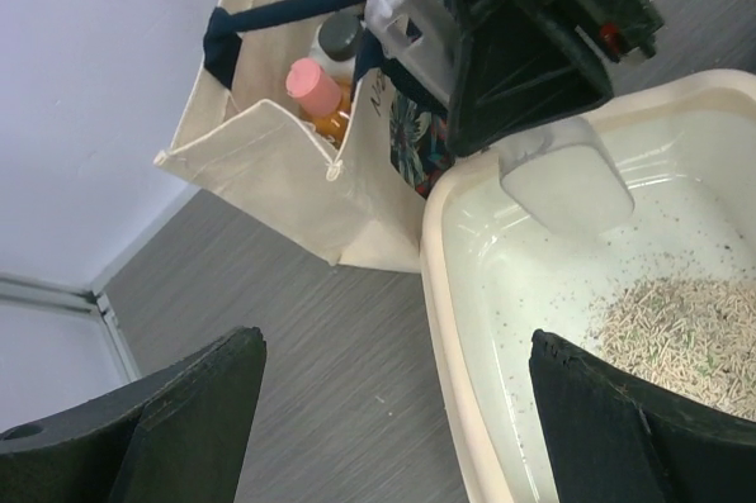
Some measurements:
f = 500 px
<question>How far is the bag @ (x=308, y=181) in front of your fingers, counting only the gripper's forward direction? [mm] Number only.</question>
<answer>206</answer>
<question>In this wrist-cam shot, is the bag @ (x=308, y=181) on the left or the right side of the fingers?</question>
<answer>left</answer>
